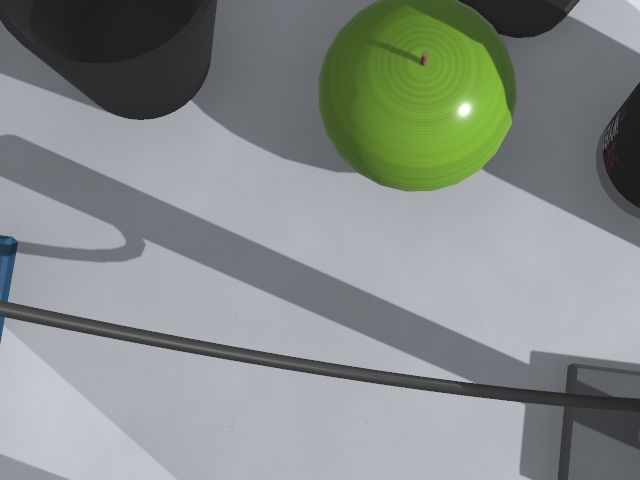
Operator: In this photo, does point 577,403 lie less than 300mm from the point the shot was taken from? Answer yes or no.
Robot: no
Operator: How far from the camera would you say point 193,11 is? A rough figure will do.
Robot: Its depth is about 577mm.
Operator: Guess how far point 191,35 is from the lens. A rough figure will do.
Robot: 479mm from the camera.
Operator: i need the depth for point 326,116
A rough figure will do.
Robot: About 528mm.
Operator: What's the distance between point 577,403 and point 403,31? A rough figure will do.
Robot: I'd say 168mm.
